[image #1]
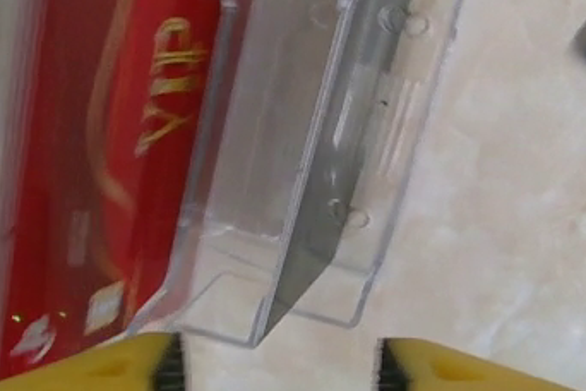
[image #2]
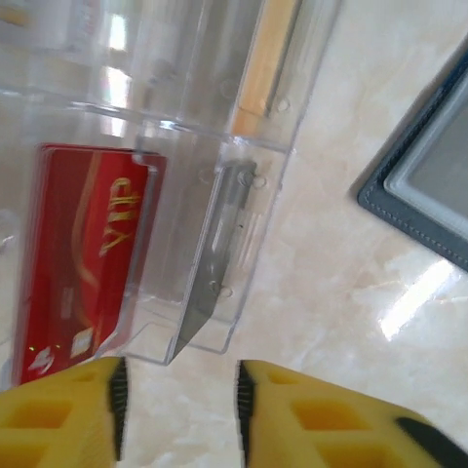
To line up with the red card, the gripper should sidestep left.
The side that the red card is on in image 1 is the left.
